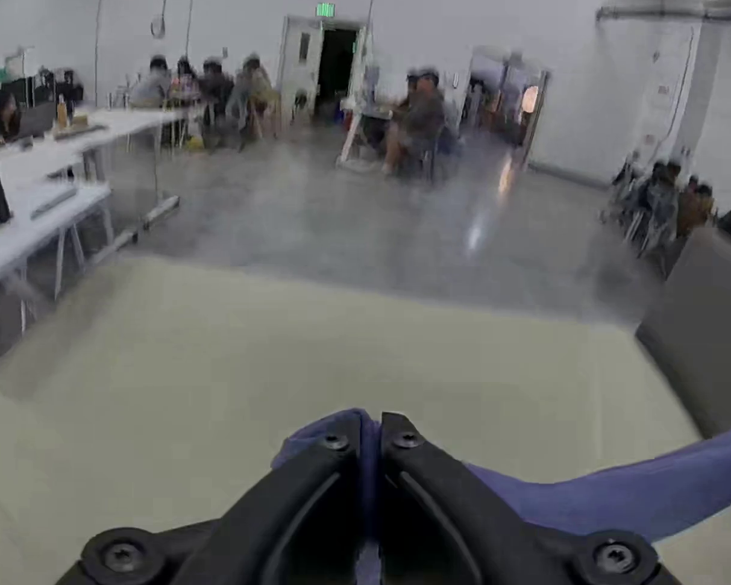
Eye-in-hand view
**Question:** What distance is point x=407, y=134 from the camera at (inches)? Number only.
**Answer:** 136.2

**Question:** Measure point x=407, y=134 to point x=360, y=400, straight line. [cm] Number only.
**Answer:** 339.8

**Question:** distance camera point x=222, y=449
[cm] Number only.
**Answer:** 56.7

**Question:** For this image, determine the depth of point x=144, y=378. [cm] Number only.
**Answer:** 65.0

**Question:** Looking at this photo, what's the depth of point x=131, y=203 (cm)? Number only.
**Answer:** 232.9

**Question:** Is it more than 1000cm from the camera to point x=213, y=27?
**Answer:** no

